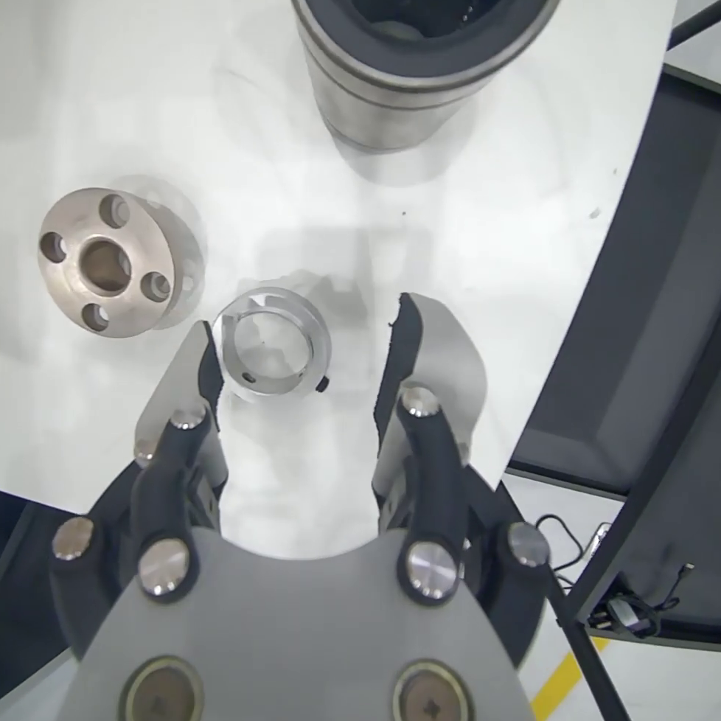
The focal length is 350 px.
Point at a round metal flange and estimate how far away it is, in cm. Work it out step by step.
Position in the image: (112, 273)
Edge pixels: (83, 188), (134, 335)
Span in pixels = sqrt((134 - 83)^2 + (335 - 188)^2) = 156 px
True span ≈ 5.7 cm
Depth = focal length * true span / span in pixels = 350 * 5.7 / 156 = 12.8 cm
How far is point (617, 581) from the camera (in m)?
0.391
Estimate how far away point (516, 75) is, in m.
0.114
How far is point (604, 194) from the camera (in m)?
0.122
